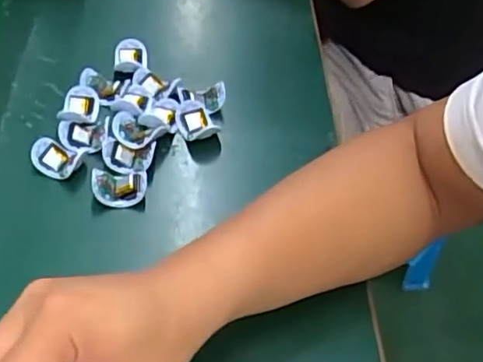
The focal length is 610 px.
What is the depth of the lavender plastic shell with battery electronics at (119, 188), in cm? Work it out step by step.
Edge pixels: (91, 188), (146, 188)
Real span ≈ 4.4 cm
Span in pixels = 146 - 91 = 55 px
Depth = focal length * real span / span in pixels = 610 * 4.4 / 55 = 48.8 cm
